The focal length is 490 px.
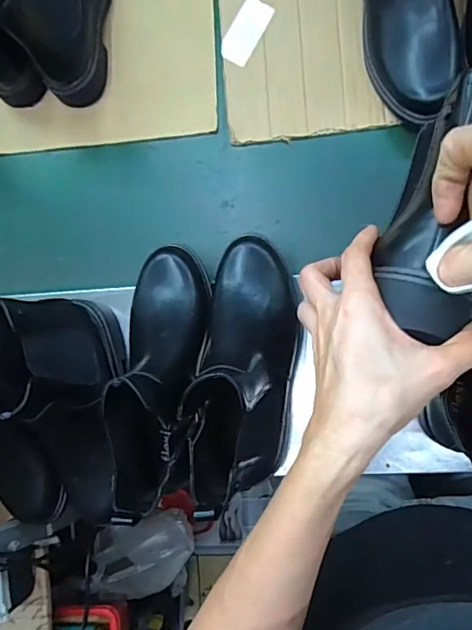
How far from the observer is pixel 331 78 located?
0.609 metres

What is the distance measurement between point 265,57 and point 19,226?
374 mm

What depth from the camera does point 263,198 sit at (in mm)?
617

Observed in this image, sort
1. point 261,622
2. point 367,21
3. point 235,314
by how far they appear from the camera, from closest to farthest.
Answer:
1. point 261,622
2. point 235,314
3. point 367,21

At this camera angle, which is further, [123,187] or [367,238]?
[123,187]

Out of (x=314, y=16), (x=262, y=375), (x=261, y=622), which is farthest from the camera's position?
(x=314, y=16)

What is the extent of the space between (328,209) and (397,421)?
0.392 metres

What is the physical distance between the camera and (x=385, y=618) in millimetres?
295

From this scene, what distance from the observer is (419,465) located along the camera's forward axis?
0.501m

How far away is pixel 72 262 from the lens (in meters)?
0.651

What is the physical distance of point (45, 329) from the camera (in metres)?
0.496

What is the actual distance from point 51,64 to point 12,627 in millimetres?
708

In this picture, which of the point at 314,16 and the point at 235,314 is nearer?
the point at 235,314

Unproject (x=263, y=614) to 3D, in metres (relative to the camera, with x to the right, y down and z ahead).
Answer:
(0.017, 0.181, 0.271)

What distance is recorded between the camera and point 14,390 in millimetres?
457

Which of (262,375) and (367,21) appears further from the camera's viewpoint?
(367,21)

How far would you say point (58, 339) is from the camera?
508mm

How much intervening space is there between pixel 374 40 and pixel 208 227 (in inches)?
10.84

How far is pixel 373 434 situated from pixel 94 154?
1.807 ft

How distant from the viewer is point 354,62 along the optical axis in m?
0.602

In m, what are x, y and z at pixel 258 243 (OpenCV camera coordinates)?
(0.028, -0.074, 0.540)

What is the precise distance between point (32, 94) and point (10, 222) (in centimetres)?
15.9

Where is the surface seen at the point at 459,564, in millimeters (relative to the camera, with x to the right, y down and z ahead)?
(168, 188, 329)
